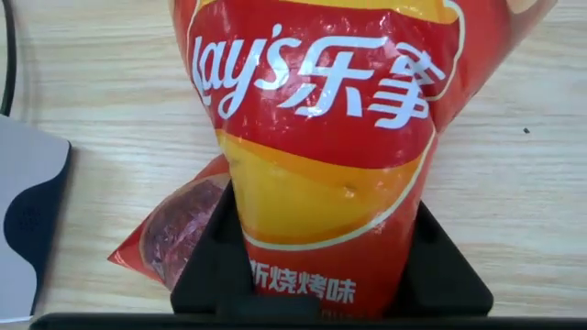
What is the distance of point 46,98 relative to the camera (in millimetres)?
227

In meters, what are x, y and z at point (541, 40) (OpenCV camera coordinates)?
(0.172, -0.089, 0.207)

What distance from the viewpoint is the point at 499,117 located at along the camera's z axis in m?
0.20

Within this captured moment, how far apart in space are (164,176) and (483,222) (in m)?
0.21

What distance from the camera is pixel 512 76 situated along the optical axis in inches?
7.97

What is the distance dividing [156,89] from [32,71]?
0.10 m

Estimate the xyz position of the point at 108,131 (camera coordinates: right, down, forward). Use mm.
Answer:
(-135, -27, 217)

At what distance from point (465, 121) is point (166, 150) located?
204 mm

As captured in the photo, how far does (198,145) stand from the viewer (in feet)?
0.69

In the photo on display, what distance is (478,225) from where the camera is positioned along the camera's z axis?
18.0 cm

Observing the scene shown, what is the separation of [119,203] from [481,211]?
9.15 inches

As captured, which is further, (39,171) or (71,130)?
(71,130)

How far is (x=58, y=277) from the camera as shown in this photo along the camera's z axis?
0.630ft

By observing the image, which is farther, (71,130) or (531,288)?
(71,130)

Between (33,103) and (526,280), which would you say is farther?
(33,103)

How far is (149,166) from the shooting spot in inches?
8.19

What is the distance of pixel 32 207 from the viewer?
0.17 meters

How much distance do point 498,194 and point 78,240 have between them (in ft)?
0.89

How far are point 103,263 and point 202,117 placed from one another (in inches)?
4.53

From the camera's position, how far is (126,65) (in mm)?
232

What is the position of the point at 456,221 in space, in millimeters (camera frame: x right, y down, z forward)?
(98, 32, 181)
